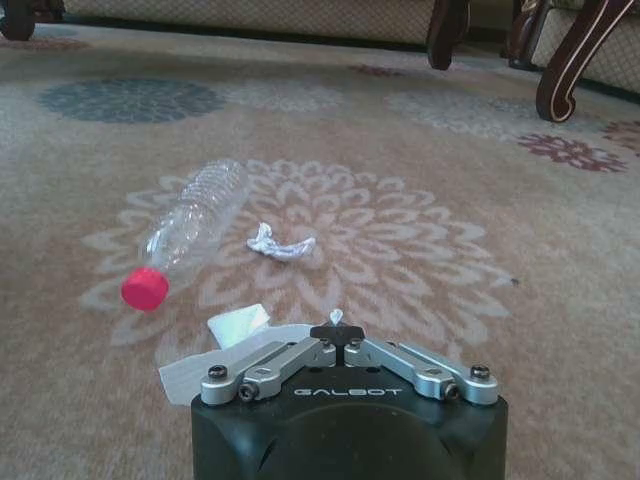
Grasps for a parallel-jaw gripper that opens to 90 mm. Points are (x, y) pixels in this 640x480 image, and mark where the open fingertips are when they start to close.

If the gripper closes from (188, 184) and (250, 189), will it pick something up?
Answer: No

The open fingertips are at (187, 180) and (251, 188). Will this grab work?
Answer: No

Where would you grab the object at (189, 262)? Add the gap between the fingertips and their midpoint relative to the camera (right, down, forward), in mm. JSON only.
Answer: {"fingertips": [[169, 209], [240, 218]], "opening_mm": 75, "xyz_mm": [-115, -29, 407]}

